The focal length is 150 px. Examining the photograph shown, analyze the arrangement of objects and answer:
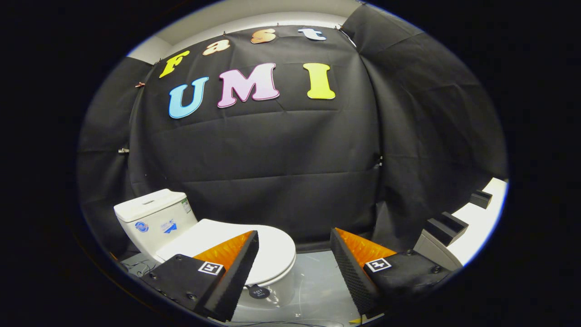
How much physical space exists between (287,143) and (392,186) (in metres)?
0.675

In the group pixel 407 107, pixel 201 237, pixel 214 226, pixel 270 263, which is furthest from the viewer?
pixel 407 107

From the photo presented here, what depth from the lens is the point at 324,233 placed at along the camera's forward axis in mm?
893

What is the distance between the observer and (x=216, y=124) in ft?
2.418

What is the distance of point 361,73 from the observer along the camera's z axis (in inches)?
29.62

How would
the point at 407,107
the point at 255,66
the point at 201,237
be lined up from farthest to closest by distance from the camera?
the point at 255,66 > the point at 407,107 > the point at 201,237

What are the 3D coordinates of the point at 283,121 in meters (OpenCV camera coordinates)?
(-0.061, -0.299, 0.770)

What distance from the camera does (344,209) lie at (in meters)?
0.876

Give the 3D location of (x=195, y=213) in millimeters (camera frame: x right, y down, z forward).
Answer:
(-654, 332, 788)

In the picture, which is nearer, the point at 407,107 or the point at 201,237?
the point at 201,237

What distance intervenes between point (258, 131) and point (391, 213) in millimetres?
952

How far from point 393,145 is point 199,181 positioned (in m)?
1.172

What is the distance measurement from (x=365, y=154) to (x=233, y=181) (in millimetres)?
794

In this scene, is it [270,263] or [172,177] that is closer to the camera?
[270,263]

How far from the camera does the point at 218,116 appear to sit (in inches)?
28.80

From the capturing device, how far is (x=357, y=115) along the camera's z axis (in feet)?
2.608

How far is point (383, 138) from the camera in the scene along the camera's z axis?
77.9cm

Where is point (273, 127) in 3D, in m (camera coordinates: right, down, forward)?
(-0.115, -0.261, 0.770)

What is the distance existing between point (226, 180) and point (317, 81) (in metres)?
0.855

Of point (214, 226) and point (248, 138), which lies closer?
point (214, 226)

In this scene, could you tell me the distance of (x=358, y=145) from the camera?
0.820 metres

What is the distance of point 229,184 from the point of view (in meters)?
0.790

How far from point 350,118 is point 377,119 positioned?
20.5cm
